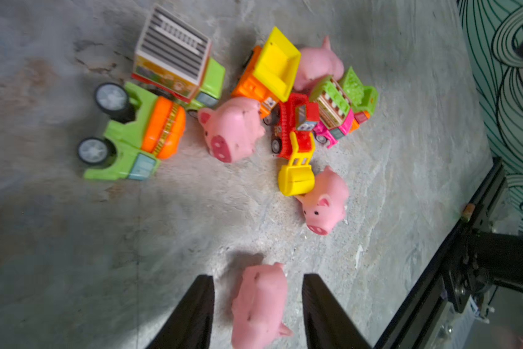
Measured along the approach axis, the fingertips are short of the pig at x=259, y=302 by 0.5 inches.
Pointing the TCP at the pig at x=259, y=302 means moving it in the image down.
